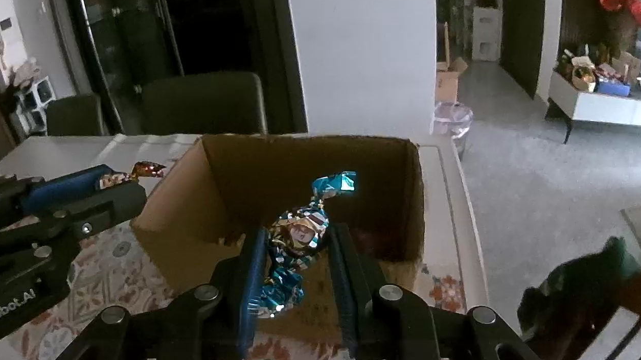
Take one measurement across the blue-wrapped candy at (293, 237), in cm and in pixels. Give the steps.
Real size ≈ 2.0 cm
Edge pixels: (270, 226), (319, 250)
Apparent size = √((319 - 270)² + (250 - 226)²) = 55 px
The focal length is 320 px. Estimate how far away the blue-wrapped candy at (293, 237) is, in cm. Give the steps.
Depth = focal length · real size / apparent size = 320 · 2.0 / 55 = 11.6 cm
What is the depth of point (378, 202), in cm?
32.4
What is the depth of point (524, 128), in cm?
174.7
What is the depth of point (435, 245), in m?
0.35
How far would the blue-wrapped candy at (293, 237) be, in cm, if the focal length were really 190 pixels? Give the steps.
Depth = focal length · real size / apparent size = 190 · 2.0 / 55 = 6.9 cm
